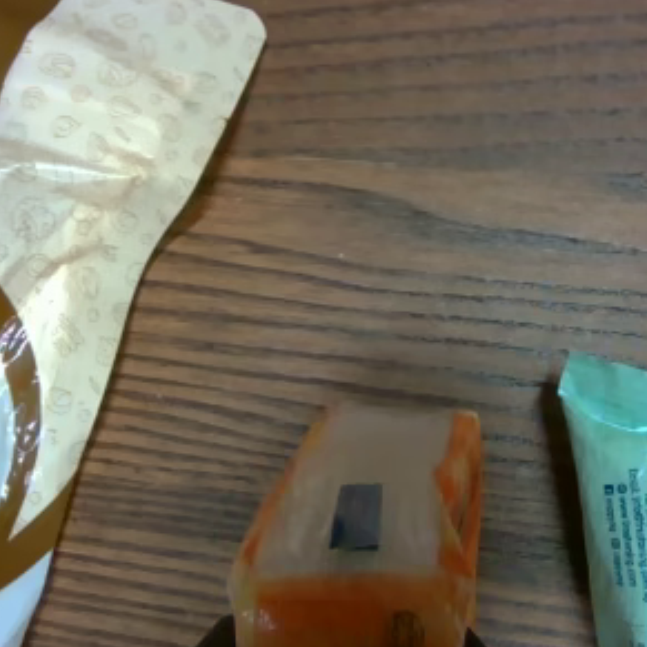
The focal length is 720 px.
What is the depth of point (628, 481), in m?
0.118
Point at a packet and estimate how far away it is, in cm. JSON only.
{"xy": [352, 570], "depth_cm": 7.6}
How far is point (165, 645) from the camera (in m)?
0.149
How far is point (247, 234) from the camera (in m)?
0.154
